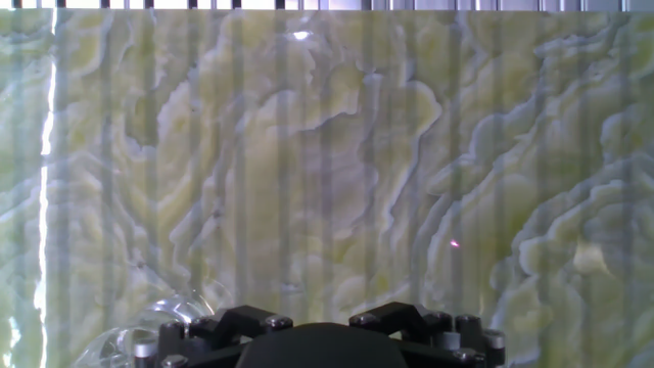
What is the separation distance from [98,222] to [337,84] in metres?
0.249

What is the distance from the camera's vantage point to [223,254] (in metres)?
0.420

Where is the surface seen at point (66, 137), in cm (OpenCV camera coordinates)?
(-23.7, -3.8, 41.7)

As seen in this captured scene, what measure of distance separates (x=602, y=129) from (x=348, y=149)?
0.767 ft

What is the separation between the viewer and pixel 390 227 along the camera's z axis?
42.3 centimetres

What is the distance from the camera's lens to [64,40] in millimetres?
417

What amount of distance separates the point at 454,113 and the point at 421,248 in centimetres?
12.7

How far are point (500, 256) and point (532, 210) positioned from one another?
0.052 m

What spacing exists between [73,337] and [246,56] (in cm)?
29.8

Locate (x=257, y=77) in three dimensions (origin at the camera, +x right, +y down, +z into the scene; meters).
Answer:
(-0.067, -0.094, 0.421)

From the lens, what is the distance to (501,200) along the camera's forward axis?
1.395 feet

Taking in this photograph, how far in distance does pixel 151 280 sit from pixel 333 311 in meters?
0.167

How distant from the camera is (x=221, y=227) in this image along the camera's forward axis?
0.420 meters

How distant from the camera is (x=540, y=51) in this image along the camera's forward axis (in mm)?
426

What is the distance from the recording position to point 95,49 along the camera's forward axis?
418 mm

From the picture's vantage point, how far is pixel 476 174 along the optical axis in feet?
1.394

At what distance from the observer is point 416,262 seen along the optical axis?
0.424 meters

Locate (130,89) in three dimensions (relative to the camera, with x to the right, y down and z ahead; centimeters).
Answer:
(-18.0, -8.2, 41.9)
